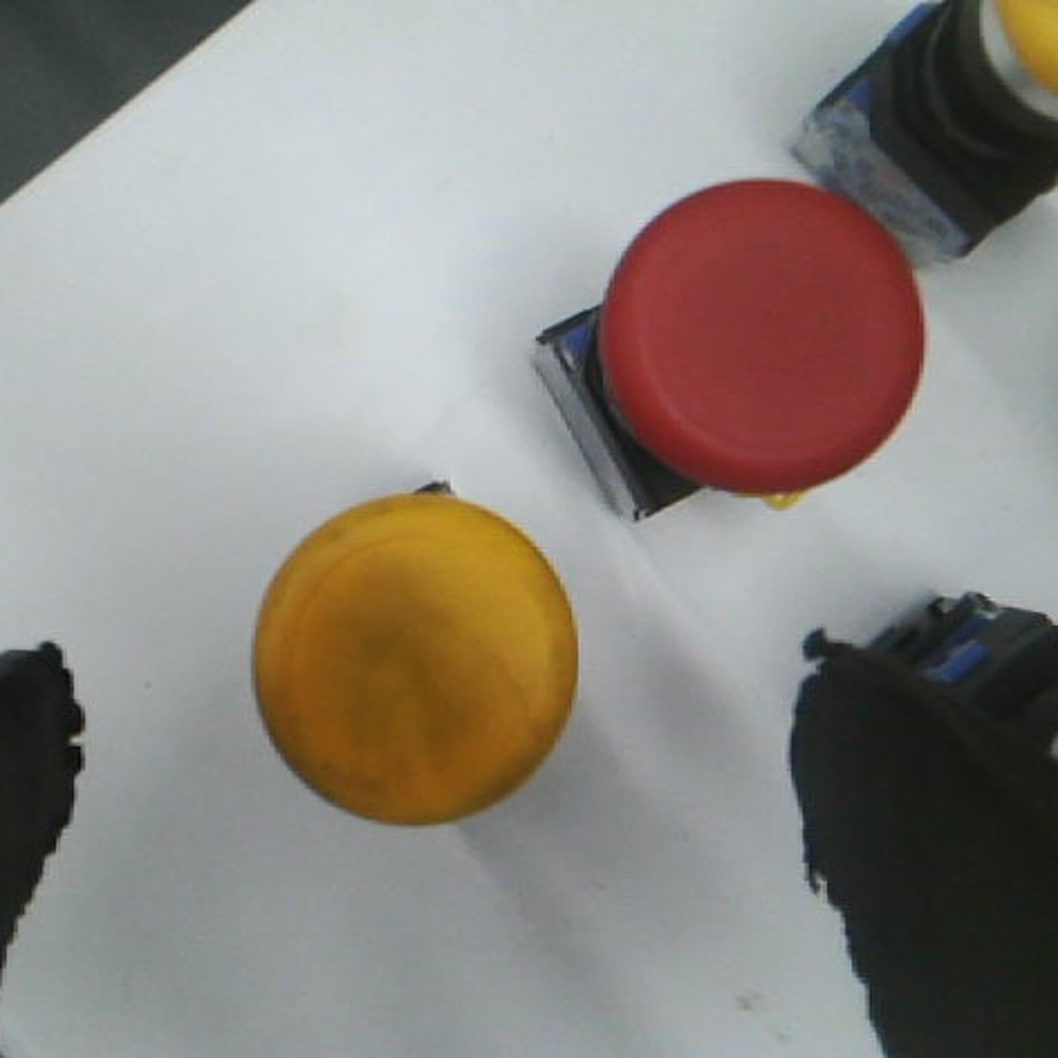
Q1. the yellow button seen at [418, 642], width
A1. 1.5 in

